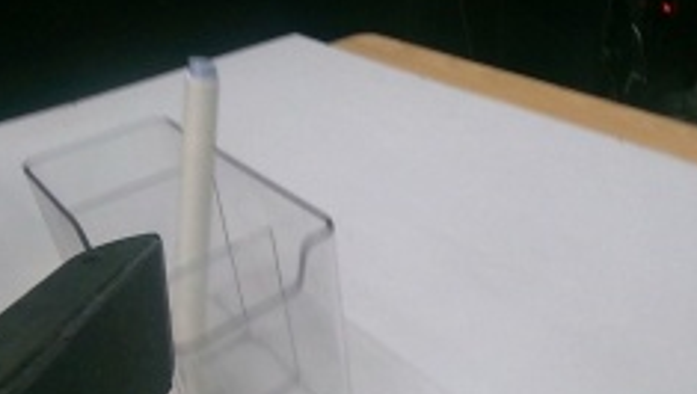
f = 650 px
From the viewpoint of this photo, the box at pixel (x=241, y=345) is 7.6in away.
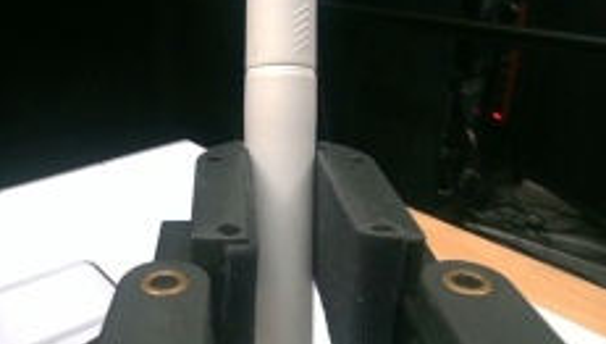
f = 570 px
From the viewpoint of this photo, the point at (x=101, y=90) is 50.2in away.
